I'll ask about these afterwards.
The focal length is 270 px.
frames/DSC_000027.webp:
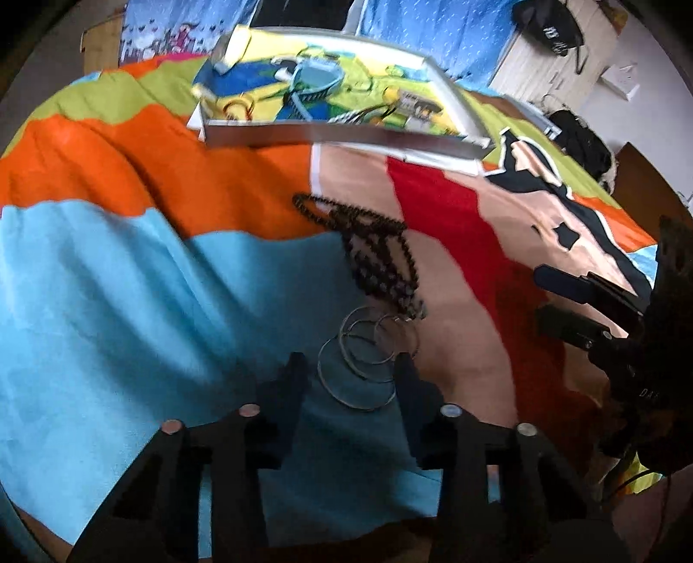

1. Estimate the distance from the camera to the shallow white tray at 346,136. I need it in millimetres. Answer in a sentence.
The shallow white tray at 346,136 lies at roughly 234 mm from the camera.
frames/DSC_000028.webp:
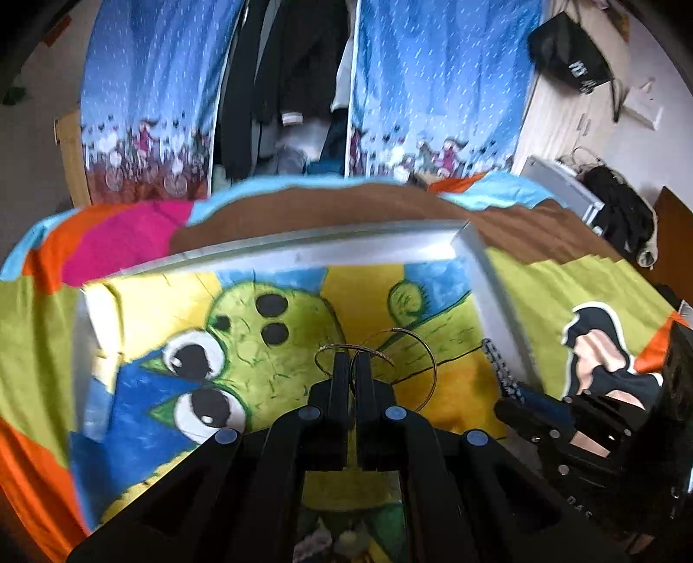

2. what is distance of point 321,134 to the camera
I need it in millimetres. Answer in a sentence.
Point 321,134 lies at roughly 1076 mm from the camera.
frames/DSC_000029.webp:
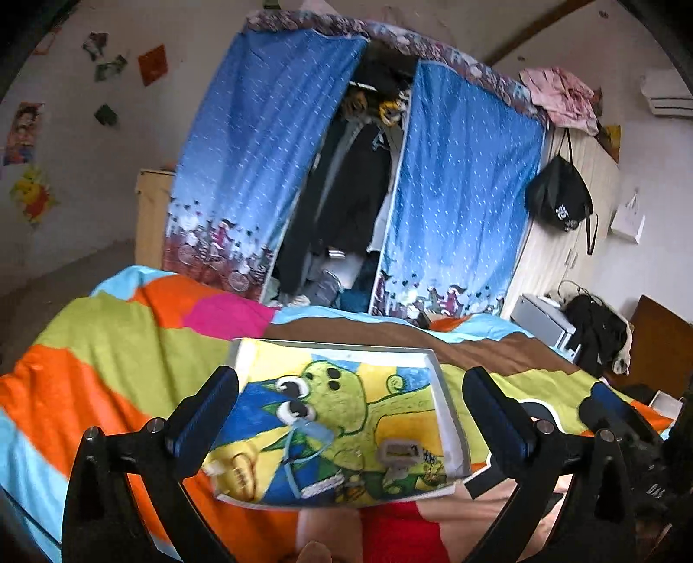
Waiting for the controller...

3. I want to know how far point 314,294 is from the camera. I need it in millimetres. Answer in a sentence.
Point 314,294 appears at a camera distance of 1402 mm.
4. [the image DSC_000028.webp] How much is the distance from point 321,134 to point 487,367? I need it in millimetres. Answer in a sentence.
The 3D distance between point 321,134 and point 487,367 comes to 1208 mm.
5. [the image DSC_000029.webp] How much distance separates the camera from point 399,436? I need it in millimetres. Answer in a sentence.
The depth of point 399,436 is 359 mm.
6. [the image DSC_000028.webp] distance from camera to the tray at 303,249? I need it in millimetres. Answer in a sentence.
The distance from the camera to the tray at 303,249 is 203 mm.
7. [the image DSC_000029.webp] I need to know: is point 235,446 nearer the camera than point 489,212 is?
Yep.
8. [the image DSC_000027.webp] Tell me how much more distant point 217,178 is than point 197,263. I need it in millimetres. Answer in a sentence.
The depth offset of point 217,178 relative to point 197,263 is 35 mm.
